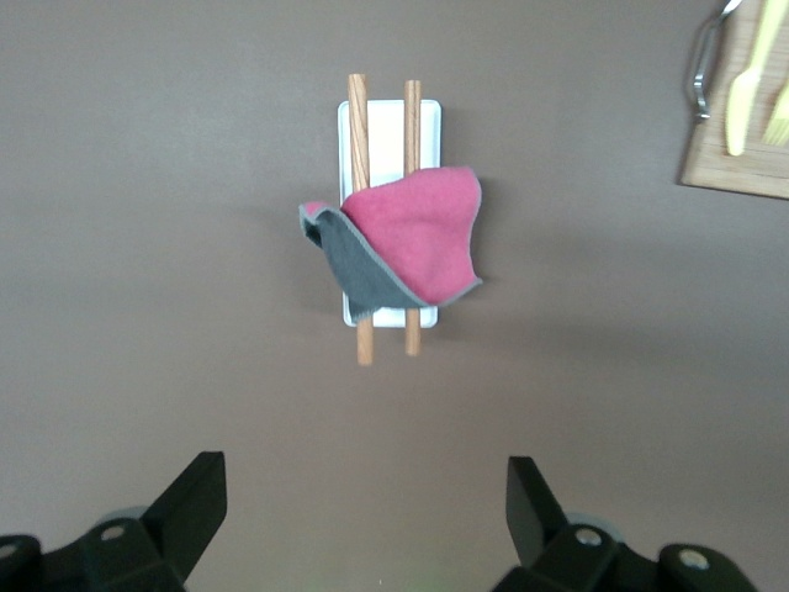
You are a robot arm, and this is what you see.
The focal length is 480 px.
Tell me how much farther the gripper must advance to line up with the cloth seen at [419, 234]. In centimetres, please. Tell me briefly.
I'd say 26.5cm.
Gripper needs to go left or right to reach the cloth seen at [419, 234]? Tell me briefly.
Right, I think.
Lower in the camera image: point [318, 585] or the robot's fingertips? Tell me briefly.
In the camera image, point [318, 585] appears lower than the robot's fingertips.
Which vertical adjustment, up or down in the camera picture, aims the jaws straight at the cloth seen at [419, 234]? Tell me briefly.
Needs to go up.
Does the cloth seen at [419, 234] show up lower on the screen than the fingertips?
No.
